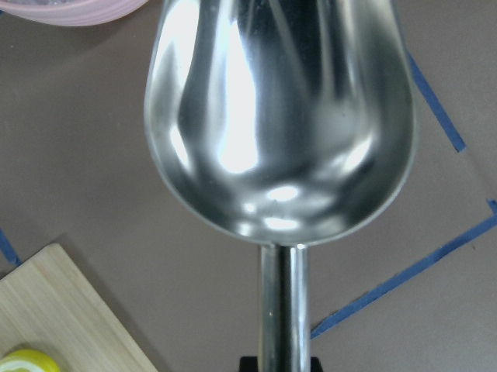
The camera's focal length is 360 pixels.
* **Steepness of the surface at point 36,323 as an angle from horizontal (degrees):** 1
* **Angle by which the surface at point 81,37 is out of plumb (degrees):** 90
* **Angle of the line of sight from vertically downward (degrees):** 2
